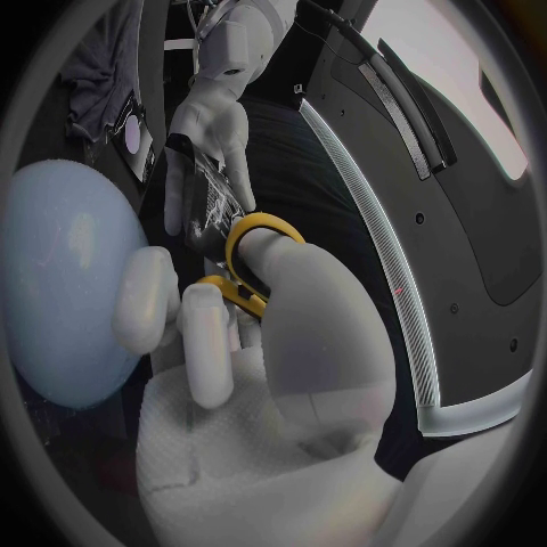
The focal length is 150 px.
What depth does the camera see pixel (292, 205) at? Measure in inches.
About 41.0 inches.
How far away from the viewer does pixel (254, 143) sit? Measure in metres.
About 1.186 metres.
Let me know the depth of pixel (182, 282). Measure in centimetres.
About 60.7 centimetres.
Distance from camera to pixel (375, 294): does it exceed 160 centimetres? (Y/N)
N.
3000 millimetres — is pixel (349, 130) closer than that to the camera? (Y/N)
Y.
